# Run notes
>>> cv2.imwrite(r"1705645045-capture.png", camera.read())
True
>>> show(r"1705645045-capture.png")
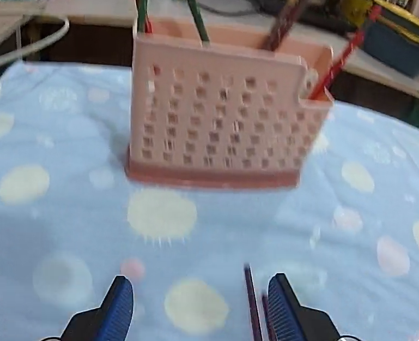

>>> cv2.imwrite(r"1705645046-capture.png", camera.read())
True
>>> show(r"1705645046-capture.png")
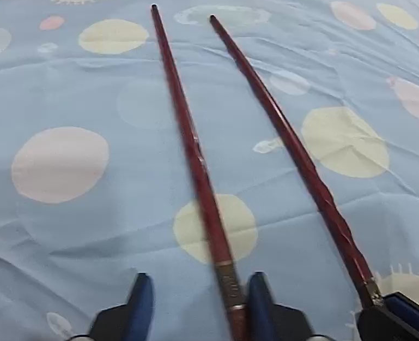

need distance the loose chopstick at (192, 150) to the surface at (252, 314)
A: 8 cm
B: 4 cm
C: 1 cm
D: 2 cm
A: 8 cm
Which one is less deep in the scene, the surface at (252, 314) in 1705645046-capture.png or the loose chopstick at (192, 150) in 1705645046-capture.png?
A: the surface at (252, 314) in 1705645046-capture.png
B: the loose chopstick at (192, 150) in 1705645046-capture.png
A: the surface at (252, 314) in 1705645046-capture.png
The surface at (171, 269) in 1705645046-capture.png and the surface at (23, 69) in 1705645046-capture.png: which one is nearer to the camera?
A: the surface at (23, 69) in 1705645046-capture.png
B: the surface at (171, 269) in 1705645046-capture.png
B: the surface at (171, 269) in 1705645046-capture.png
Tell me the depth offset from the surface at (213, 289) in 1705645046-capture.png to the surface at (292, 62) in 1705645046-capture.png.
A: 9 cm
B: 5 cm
A: 9 cm
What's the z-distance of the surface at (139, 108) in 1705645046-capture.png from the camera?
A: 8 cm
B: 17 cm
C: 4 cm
B: 17 cm
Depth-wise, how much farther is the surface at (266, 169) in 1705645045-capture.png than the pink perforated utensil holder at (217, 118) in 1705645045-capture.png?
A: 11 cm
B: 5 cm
B: 5 cm
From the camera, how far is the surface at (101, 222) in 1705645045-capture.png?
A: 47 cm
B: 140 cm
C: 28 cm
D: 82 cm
C: 28 cm
